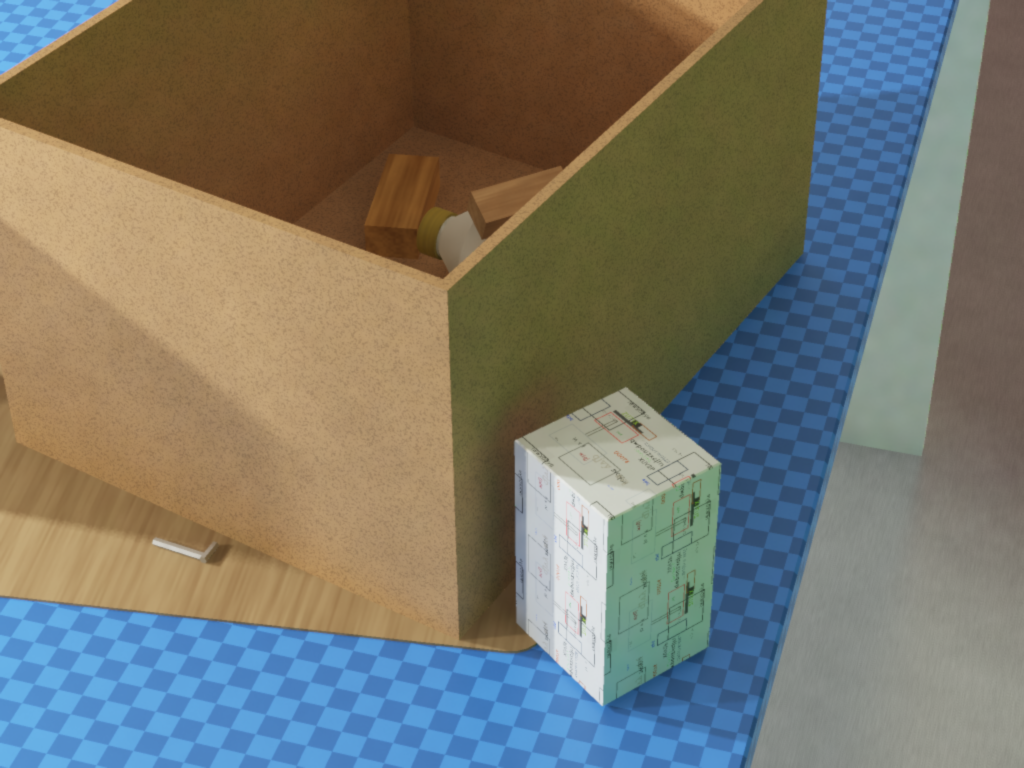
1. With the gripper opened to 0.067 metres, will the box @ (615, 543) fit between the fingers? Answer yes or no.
no
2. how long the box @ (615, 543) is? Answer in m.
0.150
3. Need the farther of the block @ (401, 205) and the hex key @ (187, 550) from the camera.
block
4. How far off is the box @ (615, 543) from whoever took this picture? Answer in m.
0.970
